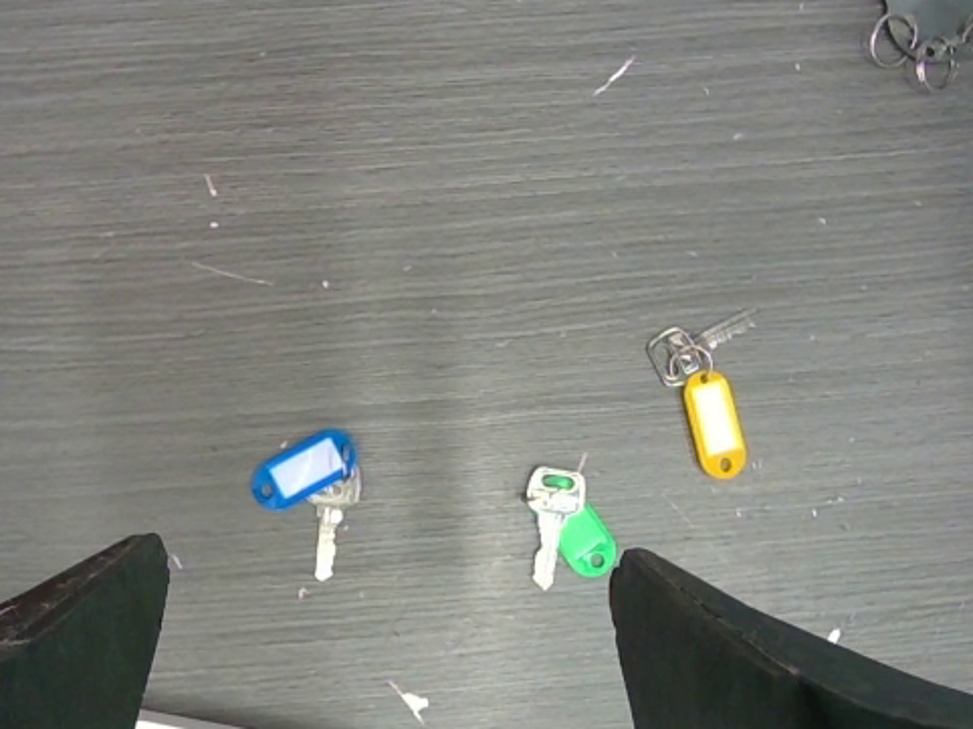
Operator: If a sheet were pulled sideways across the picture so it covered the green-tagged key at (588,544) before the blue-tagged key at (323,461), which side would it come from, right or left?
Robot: right
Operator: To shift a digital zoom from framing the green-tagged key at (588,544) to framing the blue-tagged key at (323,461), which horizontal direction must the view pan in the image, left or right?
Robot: left
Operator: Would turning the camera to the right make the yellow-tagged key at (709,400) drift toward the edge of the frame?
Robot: no
